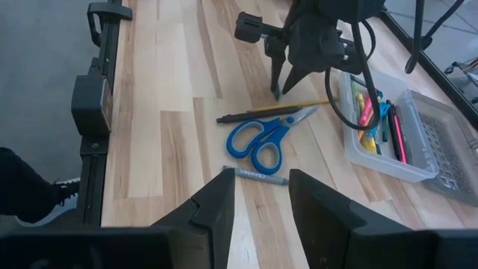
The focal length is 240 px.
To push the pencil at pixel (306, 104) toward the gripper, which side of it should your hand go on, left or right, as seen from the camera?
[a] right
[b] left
a
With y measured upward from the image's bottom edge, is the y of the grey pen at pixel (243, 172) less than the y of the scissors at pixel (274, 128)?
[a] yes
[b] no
a
